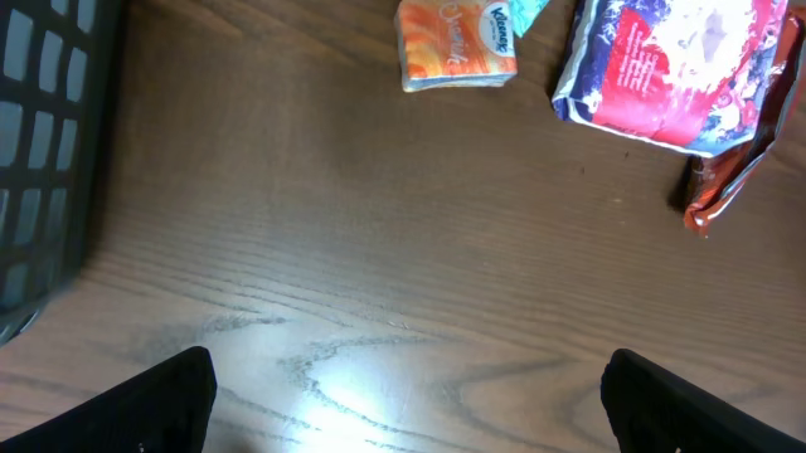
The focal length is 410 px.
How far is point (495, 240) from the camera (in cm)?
30.4
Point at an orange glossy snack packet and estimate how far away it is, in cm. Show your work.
Pixel: (455, 32)
Edges: (399, 46), (513, 39)
Size in pixels = √((513 − 399)² + (46 − 39)²) = 114 px
Real size ≈ 7.3 cm
Depth = focal length × real size ÷ size in pixels = 410 × 7.3 ÷ 114 = 26.3 cm
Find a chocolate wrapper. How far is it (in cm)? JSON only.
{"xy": [720, 174], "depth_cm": 28.9}
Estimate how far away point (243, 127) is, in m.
0.272
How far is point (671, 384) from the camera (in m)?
0.075
